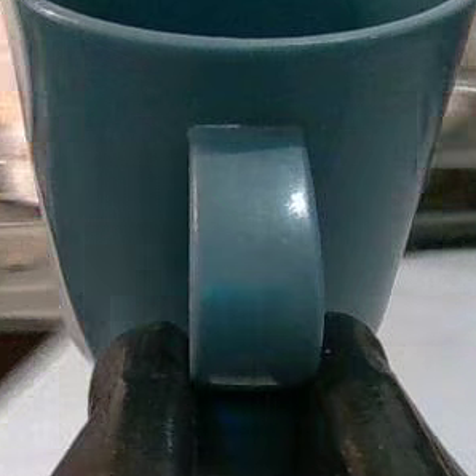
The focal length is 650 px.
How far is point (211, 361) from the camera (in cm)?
7.6
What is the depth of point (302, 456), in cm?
8.2
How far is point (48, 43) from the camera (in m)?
0.09
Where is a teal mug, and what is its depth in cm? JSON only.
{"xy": [235, 98], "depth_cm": 8.3}
